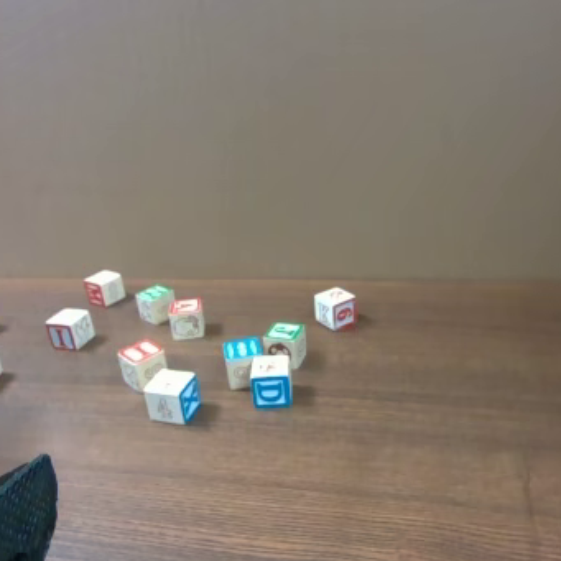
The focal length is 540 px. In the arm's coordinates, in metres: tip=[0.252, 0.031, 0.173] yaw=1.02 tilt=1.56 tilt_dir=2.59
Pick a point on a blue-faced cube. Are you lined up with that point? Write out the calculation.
Blue-faced cube: at (270, 390)
Where the gripper would land, going straight down: below the image
Gap right in the image ≈ -0.044 m
Gap up in the image ≈ 0.269 m
Image right, in the arm's axes = (cos(yaw), sin(yaw)) = (cos(1.02), sin(1.02)) = (0.523, 0.852)
Image up, in the arm's axes = (-sin(yaw), cos(yaw)) = (-0.852, 0.523)
Move = gap right * image right + gap up * image up = -0.044 * (0.523, 0.852) + 0.269 * (-0.852, 0.523) = (-0.252, 0.103) m
New position = tip + move = (0.252, 0.031) + (-0.252, 0.103) = (0.000, 0.134) m
Length of the move = sqrt((-0.252)^2 + 0.103^2) = 0.272 m
Lined up (within 0.02 m)? 0.272 >= 0.02, so no
